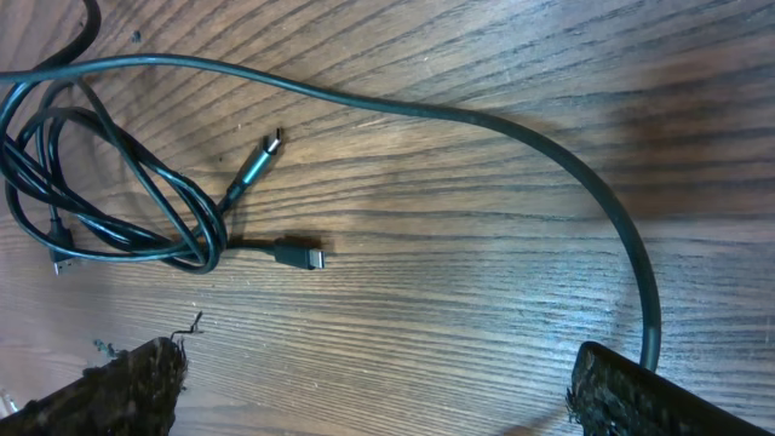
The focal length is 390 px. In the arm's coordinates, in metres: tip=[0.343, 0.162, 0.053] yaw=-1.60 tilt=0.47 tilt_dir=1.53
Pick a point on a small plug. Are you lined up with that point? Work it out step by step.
Small plug: at (63, 264)
Spot straight below the gripper: (460, 248)
Gap right in the picture ≈ -0.345 m
Gap up in the picture ≈ -0.107 m
Picture right, in the arm's axes = (cos(yaw), sin(yaw)) = (cos(-1.60), sin(-1.60)) = (-0.029, -1.000)
Picture up, in the arm's axes = (-sin(yaw), cos(yaw)) = (1.000, -0.029)
Move = gap right · picture right + gap up · picture up = -0.345 · (-0.029, -1.000) + (-0.107) · (1.000, -0.029) = (-0.097, 0.348) m
Goal = tip + move = (0.343, 0.162) + (-0.097, 0.348) = (0.246, 0.510) m
Distance to move = √((-0.097)² + 0.348²) = 0.361 m
Lined up (within 0.02 m)? 0.361 ≥ 0.02, so no
